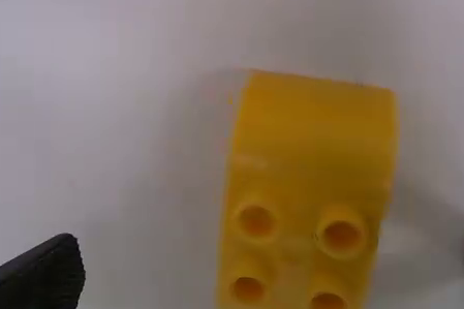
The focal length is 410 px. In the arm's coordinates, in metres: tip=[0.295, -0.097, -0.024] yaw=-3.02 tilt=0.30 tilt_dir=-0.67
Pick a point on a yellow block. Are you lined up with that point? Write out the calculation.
Yellow block: at (309, 203)
Spot straight below the gripper: (276, 254)
Offset right in the picture ≈ 0.010 m
Offset up in the picture ≈ 0.021 m
Picture right, in the arm's axes = (cos(yaw), sin(yaw)) = (cos(-3.02), sin(-3.02)) = (-0.993, -0.121)
Picture up, in the arm's axes = (-sin(yaw), cos(yaw)) = (0.121, -0.993)
Move = offset right × picture right + offset up × picture up = 0.010 × (-0.993, -0.121) + 0.021 × (0.121, -0.993) = (-0.007, -0.022) m
Goal = tip + move = (0.295, -0.097) + (-0.007, -0.022) = (0.288, -0.119) m
Length of the move = √((-0.007)² + (-0.022)²) = 0.023 m
Lined up (within 0.02 m)? 0.023 ≥ 0.02, so no
